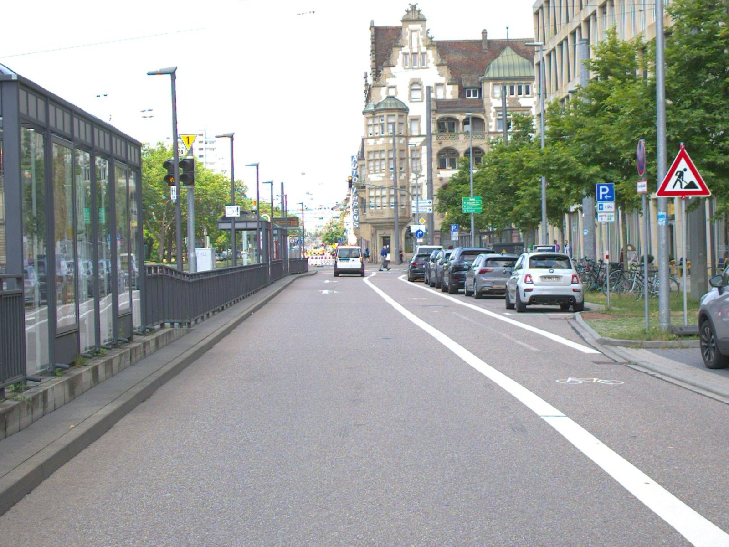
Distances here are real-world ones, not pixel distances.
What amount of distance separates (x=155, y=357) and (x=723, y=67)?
64.4ft

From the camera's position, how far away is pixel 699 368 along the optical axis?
66.3ft

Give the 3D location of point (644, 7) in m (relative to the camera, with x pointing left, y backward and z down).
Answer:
(-14.24, -79.67, -13.44)

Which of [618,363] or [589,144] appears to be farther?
[589,144]

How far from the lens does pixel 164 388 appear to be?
16.4 metres

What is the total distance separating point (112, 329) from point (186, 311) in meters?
7.55

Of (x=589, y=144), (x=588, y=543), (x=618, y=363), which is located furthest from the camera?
(x=589, y=144)

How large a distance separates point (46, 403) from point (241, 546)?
15.6 ft

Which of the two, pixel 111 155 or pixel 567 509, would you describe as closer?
pixel 567 509

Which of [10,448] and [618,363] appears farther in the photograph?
[618,363]

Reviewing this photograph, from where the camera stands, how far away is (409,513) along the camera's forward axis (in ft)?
30.1

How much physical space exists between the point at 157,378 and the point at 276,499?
7.66 metres

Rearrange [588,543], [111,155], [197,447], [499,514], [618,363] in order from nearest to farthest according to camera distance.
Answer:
1. [588,543]
2. [499,514]
3. [197,447]
4. [111,155]
5. [618,363]

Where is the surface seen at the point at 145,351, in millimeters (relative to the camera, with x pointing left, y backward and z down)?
(2593, -18426, 916)

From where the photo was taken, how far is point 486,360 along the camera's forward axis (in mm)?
21669

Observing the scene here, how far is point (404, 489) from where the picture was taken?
33.1 ft

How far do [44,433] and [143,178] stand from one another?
8.20 metres

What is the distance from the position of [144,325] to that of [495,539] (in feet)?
38.9

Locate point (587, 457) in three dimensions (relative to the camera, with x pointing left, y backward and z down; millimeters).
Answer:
(-1654, -11611, 1356)

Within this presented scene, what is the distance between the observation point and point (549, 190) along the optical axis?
59889mm

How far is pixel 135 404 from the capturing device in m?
14.2

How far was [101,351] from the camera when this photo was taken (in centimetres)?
1672

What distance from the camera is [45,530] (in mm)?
8487
